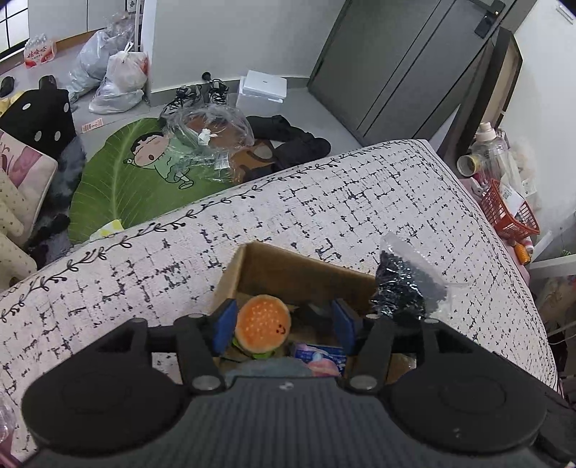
Which has the larger depth value, the surface at <431, 352> or the surface at <487, 266>? Reply in plain English.
Answer:
It would be the surface at <487, 266>.
How far back from the lens is the surface at <502, 290>, in mm? Reply in plain English.
Answer:
About 394 mm.
Tell me which of the surface at <175, 137> and the surface at <273, 327> sits nearer to the lens. Reply in plain English.
Answer:
Closer: the surface at <273, 327>
